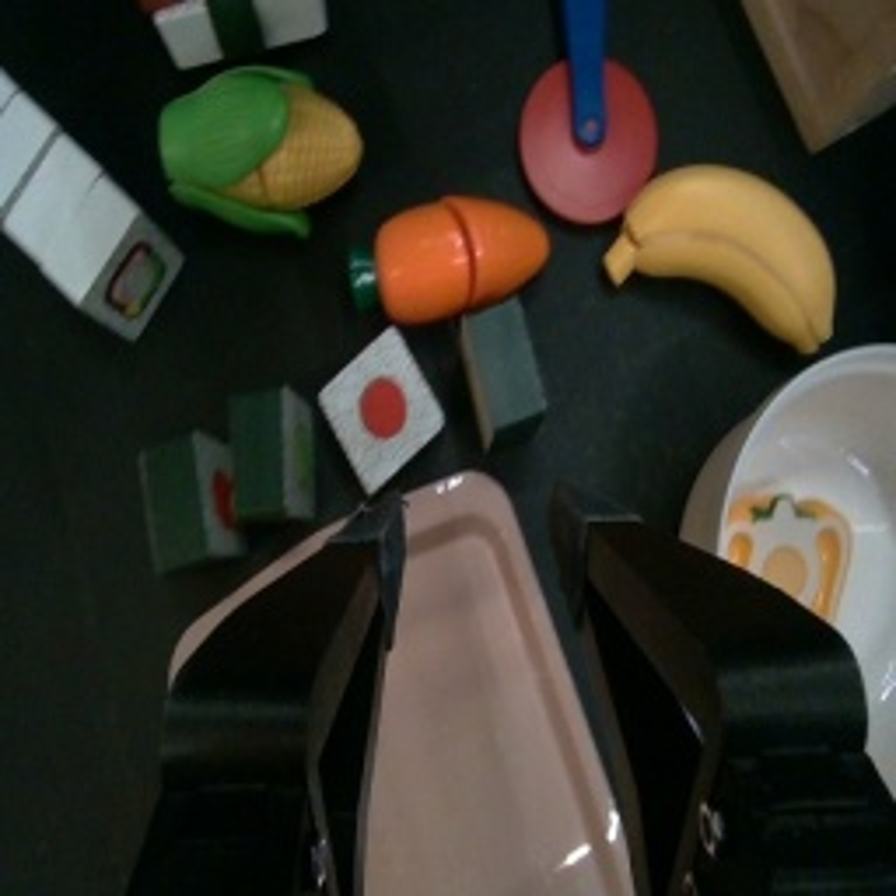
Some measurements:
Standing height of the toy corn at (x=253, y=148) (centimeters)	3.6
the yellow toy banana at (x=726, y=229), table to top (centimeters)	2.9
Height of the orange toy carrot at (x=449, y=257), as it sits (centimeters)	3.1
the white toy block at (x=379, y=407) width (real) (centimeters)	3.6
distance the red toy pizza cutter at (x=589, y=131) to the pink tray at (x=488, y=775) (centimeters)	20.8
